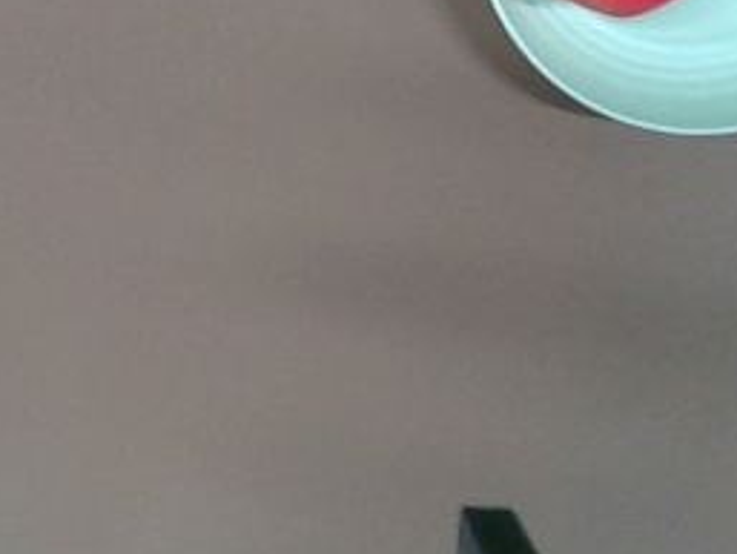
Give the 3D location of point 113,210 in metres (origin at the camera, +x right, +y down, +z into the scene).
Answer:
(-0.127, -0.032, 0.542)

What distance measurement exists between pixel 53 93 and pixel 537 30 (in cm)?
23.0

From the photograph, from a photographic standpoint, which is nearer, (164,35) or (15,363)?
(164,35)

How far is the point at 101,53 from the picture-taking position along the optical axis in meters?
0.51

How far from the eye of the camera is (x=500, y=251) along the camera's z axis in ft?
1.89

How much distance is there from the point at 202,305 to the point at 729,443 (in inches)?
11.56

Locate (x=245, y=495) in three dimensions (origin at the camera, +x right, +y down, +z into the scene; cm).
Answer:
(-6.9, 11.7, 62.0)

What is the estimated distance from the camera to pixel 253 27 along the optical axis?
1.682ft

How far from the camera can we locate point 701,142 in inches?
22.31

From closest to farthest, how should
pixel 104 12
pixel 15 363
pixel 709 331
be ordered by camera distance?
1. pixel 104 12
2. pixel 15 363
3. pixel 709 331

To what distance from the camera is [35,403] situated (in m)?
0.58

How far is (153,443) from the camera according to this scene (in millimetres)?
600

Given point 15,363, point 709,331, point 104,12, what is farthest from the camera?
point 709,331

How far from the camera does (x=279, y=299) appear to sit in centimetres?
57.4

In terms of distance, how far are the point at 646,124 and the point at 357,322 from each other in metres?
0.17

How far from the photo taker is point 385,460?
24.43 inches

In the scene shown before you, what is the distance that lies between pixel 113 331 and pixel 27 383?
5.5 cm

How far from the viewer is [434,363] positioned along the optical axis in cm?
59.9

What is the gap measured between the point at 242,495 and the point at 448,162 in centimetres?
21.6

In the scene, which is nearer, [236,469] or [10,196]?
[10,196]

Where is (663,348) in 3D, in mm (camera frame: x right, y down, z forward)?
(151, 35, 611)

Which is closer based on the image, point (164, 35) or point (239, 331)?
point (164, 35)

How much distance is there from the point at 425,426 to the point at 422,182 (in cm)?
13.8
